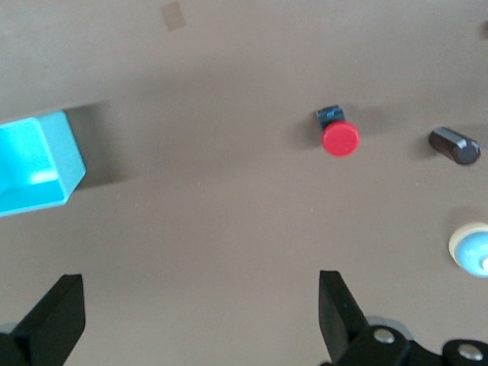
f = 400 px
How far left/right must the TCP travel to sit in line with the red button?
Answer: Right by 12.6 cm
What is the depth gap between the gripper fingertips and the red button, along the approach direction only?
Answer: 25.1 cm
